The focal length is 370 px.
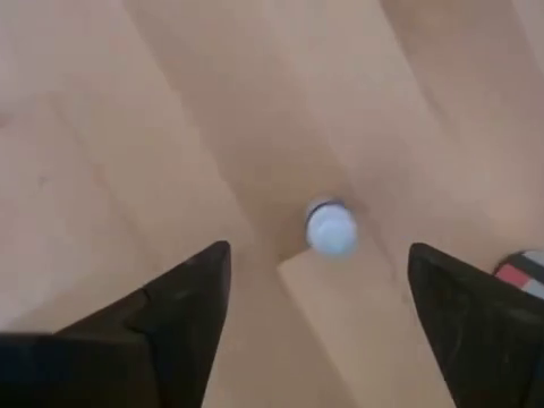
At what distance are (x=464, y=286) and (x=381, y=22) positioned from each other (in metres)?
0.141

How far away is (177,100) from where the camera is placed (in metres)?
0.185

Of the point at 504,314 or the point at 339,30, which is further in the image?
the point at 339,30

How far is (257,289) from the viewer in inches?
7.78

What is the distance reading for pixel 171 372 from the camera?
0.062 m

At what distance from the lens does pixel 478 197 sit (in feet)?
0.597

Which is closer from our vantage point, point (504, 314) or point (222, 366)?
point (504, 314)

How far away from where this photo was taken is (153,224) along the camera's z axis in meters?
0.195

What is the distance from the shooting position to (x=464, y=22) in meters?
0.170

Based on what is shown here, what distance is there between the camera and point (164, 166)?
190mm

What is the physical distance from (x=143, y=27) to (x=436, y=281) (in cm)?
17.0

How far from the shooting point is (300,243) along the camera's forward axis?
19.2cm

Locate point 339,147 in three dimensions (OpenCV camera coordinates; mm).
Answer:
(34, -28, 183)

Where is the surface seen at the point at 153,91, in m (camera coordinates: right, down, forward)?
(-0.058, -0.056, 0.184)

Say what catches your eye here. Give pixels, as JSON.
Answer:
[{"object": "white-capped bottle", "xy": [331, 228]}]

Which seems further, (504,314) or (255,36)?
(255,36)

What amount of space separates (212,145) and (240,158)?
0.051 ft

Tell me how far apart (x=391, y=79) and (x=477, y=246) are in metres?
0.096
